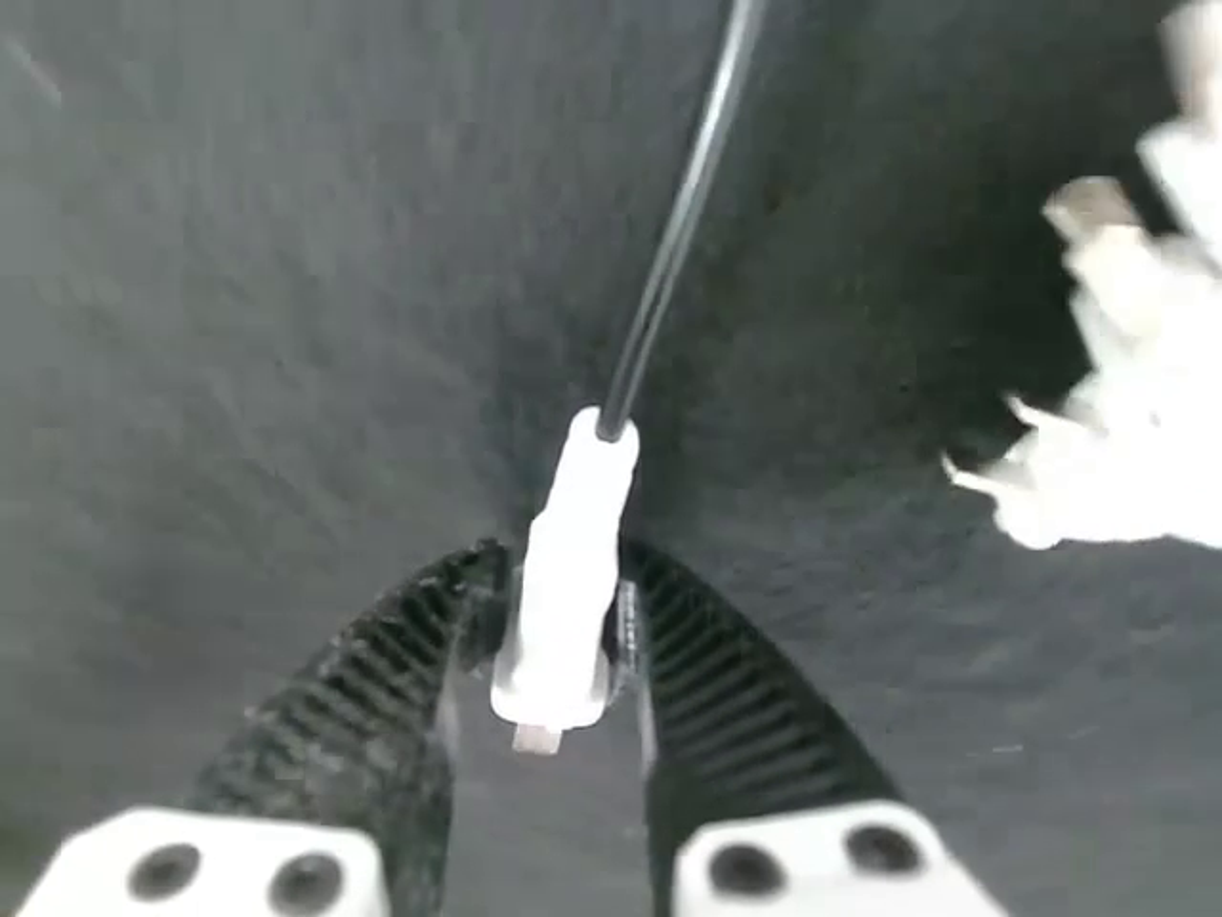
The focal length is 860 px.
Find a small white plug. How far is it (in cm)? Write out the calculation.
Pixel: (554, 673)
Endpoints: (540, 754), (590, 408)
Apparent size = sqrt((590 - 540)^2 + (754 - 408)^2) = 350 px
Physical size ≈ 5.2 cm
Distance from the camera = focal length * physical size / apparent size = 860 * 5.2 / 350 = 12.8 cm
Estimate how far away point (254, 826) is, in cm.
7.7
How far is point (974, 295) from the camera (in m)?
0.116
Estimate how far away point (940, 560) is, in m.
0.145
